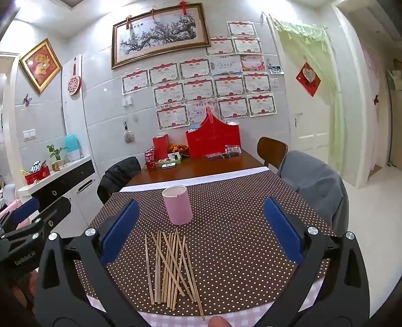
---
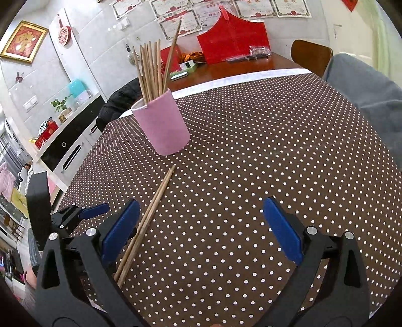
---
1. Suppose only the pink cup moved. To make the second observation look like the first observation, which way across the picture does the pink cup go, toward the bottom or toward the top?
Toward the bottom
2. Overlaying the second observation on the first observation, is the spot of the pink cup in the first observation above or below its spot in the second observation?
Below
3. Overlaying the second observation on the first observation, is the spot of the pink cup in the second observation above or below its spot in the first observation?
Above
